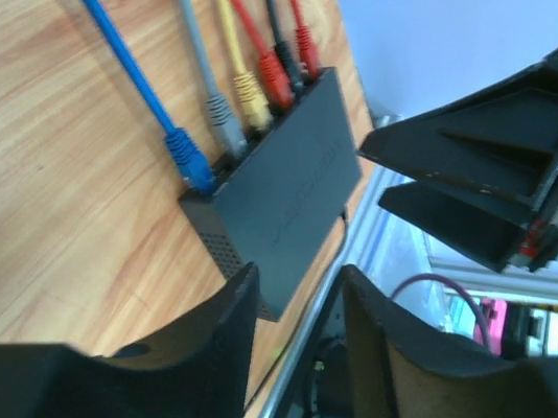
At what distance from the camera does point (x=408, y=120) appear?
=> approximately 0.181 m
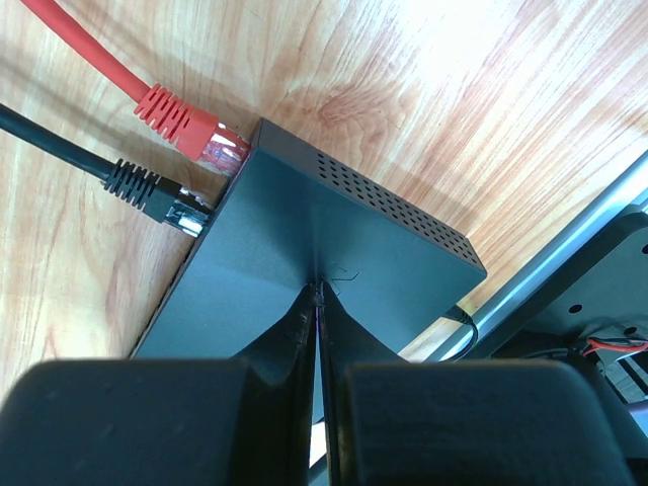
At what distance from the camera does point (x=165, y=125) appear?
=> approximately 0.115 m
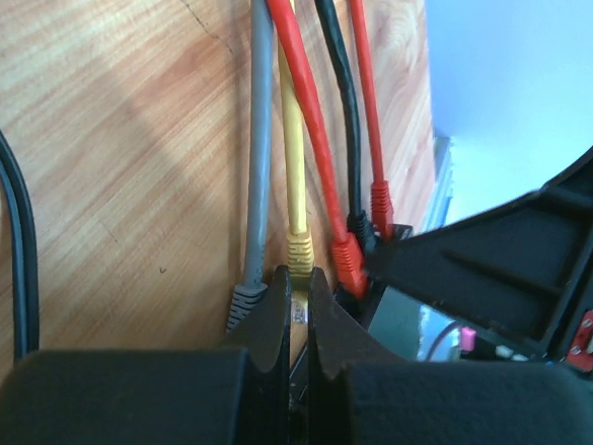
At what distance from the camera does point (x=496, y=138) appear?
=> approximately 0.426 m
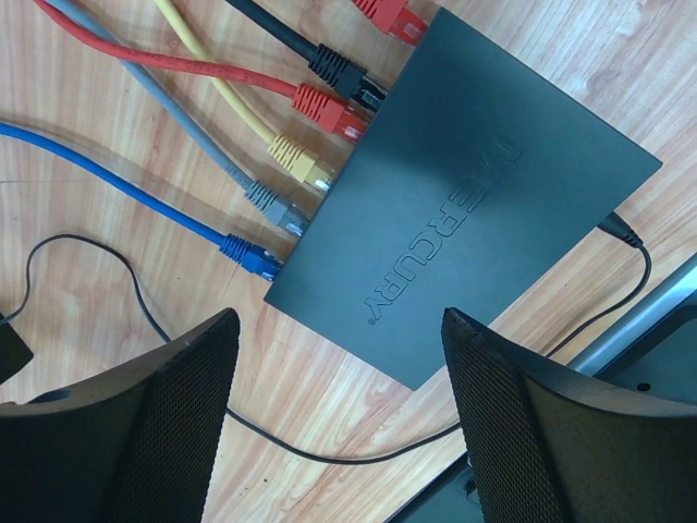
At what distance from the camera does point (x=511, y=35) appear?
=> approximately 0.163 m
